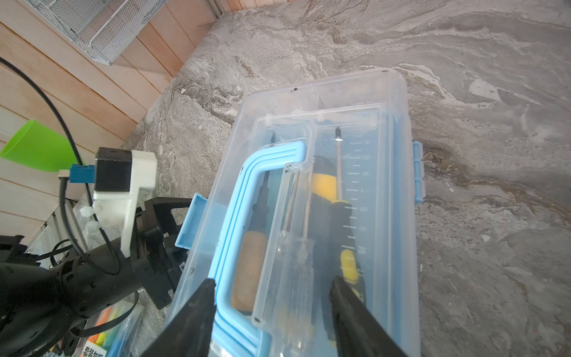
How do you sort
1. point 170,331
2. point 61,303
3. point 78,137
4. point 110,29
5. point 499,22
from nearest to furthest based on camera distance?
point 170,331 → point 61,303 → point 499,22 → point 110,29 → point 78,137

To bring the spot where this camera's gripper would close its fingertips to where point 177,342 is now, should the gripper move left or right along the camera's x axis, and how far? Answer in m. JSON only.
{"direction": "left", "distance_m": 0.027}

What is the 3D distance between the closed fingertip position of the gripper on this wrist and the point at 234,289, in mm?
43

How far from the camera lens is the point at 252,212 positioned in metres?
0.143

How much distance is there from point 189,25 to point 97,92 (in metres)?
0.350

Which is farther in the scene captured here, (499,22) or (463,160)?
(499,22)

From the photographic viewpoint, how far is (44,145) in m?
0.391

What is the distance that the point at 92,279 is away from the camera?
0.183m

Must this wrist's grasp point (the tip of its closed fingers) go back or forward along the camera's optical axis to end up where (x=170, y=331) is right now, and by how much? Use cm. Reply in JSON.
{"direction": "back", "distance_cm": 3.1}

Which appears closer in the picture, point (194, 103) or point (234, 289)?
point (234, 289)

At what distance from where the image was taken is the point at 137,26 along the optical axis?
18.94 inches

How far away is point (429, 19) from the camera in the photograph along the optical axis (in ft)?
0.989

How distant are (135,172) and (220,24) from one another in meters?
0.637

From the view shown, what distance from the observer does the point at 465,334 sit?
158 millimetres

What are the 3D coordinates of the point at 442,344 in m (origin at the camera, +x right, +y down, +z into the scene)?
(0.138, 0.128, 0.160)

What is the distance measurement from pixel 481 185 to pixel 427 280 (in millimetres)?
102

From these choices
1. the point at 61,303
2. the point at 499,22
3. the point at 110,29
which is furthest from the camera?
the point at 110,29

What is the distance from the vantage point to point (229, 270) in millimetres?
130

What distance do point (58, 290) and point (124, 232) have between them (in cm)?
6.9

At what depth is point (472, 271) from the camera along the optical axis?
170mm

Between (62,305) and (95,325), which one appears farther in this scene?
(95,325)

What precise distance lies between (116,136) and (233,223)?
668 millimetres

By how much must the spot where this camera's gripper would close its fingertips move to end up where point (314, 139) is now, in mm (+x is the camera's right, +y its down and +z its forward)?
(33, -76, 57)

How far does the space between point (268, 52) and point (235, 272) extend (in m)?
0.449

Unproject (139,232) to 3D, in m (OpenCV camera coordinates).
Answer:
(-0.133, 0.054, 0.202)

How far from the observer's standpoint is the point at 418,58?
0.922 ft

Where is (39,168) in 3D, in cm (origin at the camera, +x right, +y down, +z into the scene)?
(-47.1, -1.2, 40.3)
